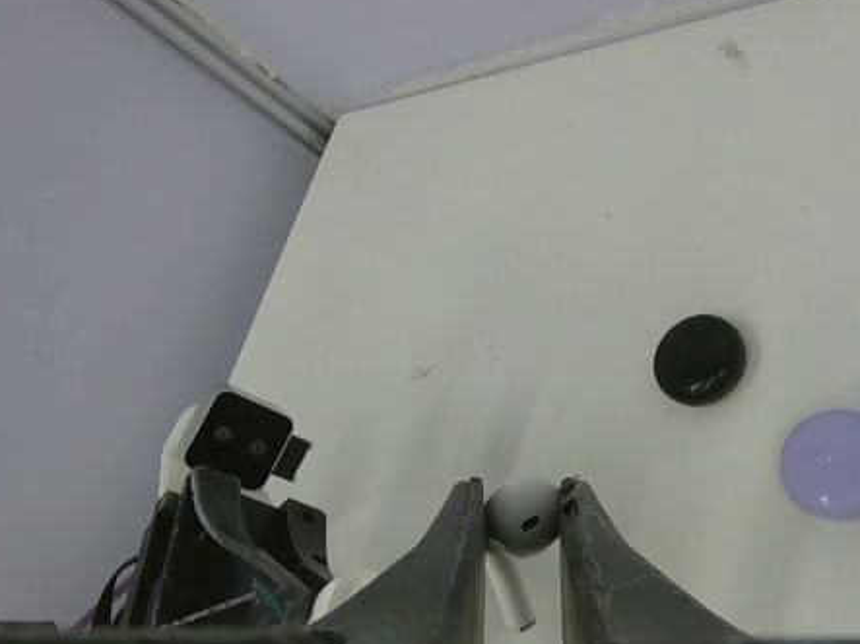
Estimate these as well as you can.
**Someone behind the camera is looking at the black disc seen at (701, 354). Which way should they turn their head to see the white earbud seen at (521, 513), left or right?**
Left.

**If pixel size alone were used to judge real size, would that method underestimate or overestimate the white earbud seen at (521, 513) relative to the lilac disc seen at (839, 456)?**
Overestimate.

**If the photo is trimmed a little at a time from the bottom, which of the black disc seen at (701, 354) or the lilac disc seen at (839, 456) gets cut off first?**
The lilac disc.

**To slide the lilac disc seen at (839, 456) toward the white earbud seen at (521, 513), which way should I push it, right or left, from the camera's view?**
Left.

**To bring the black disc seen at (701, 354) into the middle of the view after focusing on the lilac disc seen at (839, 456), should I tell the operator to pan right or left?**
Left.

